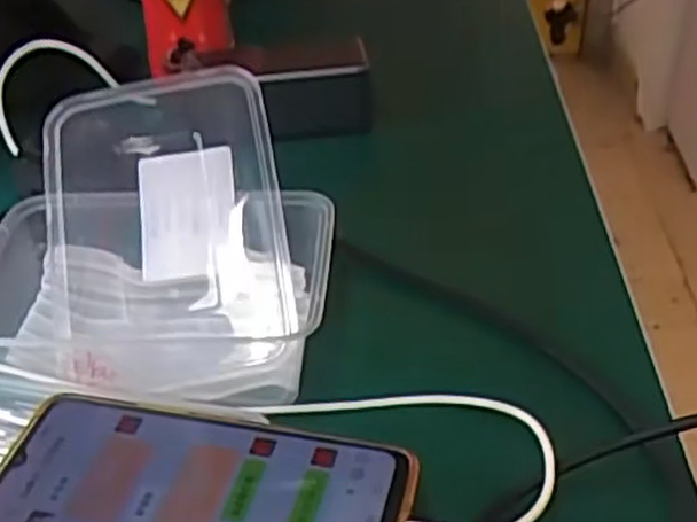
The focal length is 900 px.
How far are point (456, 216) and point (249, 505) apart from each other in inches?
17.01

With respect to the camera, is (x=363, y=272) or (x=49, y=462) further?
(x=363, y=272)

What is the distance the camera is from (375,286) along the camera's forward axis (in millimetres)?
511

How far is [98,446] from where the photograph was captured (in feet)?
1.228

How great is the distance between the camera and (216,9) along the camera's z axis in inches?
27.40

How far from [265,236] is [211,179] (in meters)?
0.042

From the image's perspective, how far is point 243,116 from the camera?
0.495 metres

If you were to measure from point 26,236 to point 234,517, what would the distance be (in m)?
0.221

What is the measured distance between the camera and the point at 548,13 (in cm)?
249.7

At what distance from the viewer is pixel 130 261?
0.492 m

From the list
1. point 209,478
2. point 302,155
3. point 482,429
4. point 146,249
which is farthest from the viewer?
point 302,155

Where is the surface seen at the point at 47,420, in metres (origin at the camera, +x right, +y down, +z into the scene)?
(-0.128, 0.068, 0.387)

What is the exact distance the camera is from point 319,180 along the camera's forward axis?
0.704 m

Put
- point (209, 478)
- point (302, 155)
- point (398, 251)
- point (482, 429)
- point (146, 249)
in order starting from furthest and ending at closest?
point (398, 251)
point (302, 155)
point (146, 249)
point (482, 429)
point (209, 478)

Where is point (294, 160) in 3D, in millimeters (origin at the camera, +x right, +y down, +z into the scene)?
(-41, -76, 686)

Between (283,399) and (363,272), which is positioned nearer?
(283,399)

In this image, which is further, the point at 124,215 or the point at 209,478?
the point at 124,215

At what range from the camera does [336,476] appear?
1.163ft

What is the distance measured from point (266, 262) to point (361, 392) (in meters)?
0.095

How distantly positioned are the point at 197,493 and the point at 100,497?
0.037m

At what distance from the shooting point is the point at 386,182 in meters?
0.709

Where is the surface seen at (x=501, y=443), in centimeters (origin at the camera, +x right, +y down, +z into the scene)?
(6.9, 8.2, 40.0)

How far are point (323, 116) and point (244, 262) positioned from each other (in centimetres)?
21.9
